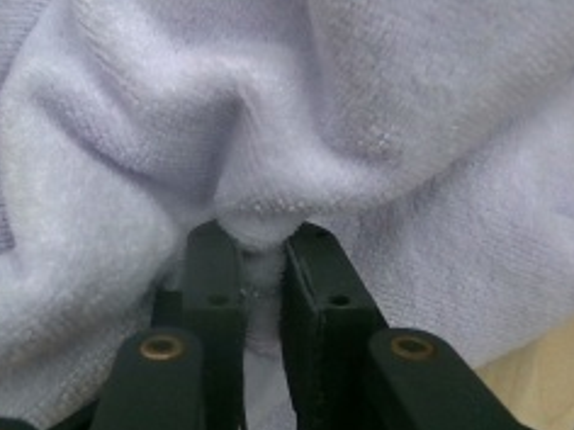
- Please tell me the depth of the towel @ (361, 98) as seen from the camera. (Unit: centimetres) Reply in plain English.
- That's 8.9 cm.
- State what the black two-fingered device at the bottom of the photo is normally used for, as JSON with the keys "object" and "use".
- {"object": "gripper", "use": "grasping and holding objects"}
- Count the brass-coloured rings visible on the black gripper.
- There are two brass-coloured rings on the gripper.
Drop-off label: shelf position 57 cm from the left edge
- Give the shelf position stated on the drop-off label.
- The label gives the shelf position as 57 cm from the left edge.
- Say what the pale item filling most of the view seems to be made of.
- It seems to be made of soft, fuzzy fabric.
